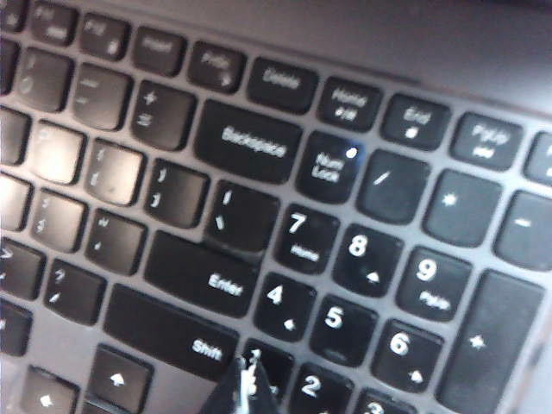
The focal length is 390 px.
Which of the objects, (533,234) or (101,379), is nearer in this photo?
(533,234)

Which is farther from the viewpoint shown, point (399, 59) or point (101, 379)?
point (101, 379)

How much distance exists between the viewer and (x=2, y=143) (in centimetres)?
11.7

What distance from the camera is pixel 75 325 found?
4.55 inches

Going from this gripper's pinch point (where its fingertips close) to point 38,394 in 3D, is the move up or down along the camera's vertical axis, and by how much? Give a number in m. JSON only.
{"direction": "down", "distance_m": 0.021}

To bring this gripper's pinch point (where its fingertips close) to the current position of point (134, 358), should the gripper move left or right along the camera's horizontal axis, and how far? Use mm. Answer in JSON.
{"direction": "left", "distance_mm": 33}

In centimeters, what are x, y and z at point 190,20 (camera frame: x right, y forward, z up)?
(-2.3, 10.1, 4.8)

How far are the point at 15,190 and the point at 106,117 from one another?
3.7 centimetres

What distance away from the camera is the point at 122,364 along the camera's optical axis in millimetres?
113

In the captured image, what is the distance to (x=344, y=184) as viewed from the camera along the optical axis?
9.5 cm

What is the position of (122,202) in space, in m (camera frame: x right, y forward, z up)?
(-0.044, 0.109, 0.001)

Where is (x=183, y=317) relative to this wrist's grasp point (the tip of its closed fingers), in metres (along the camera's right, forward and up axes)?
(-0.018, 0.012, 0.006)

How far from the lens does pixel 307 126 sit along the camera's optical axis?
9.6 centimetres

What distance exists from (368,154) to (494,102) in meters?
0.03

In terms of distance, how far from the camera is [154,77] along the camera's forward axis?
104 millimetres

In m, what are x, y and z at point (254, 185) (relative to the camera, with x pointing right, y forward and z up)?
(-0.007, 0.100, 0.005)

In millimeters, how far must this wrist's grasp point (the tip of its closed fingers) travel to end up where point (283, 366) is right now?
12

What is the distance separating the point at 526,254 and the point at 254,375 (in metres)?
0.07

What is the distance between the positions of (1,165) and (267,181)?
0.08m

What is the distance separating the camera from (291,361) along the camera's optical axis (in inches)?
4.00

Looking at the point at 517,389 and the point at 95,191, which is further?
the point at 95,191

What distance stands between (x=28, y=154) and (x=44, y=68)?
0.083ft

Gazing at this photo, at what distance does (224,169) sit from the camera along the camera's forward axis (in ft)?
0.33

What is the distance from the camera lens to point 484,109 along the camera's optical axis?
87 millimetres

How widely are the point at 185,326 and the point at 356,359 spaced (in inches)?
1.82
